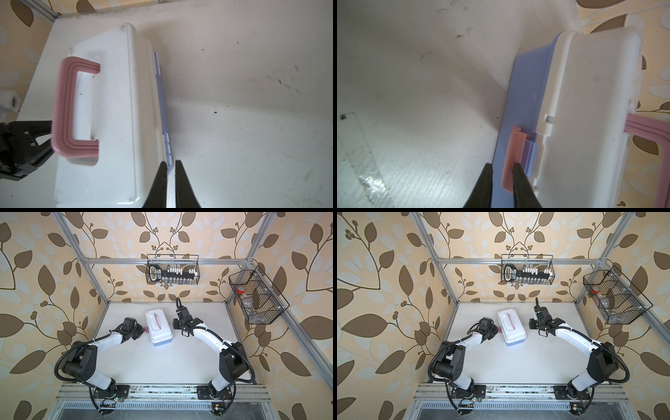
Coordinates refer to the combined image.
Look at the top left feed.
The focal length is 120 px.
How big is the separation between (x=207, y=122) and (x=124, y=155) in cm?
17.0

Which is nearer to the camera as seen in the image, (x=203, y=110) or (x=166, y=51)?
(x=203, y=110)

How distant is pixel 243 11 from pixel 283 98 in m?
0.209

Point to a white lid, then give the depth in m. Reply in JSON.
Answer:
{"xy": [112, 108], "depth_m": 0.162}

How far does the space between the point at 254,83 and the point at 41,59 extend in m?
0.729

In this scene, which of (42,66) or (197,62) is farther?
(42,66)

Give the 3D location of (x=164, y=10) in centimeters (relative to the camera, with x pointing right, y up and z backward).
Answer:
(-1.7, 25.3, -34.4)

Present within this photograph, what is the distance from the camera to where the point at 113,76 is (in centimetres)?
17.3

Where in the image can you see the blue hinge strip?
[162,108]

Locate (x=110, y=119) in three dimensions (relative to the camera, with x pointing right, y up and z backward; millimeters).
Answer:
(-82, -23, -159)

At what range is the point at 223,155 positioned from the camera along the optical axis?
0.225 m

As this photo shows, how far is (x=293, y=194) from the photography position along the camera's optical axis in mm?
187

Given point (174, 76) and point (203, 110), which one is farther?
point (174, 76)

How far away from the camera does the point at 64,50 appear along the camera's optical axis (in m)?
0.435

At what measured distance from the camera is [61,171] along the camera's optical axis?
0.164m

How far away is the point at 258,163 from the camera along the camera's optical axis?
0.208 m

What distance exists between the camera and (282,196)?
0.623ft

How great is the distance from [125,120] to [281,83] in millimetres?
287

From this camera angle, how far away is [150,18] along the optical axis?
0.352 metres

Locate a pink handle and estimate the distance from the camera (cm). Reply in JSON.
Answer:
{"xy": [63, 108], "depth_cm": 14.0}
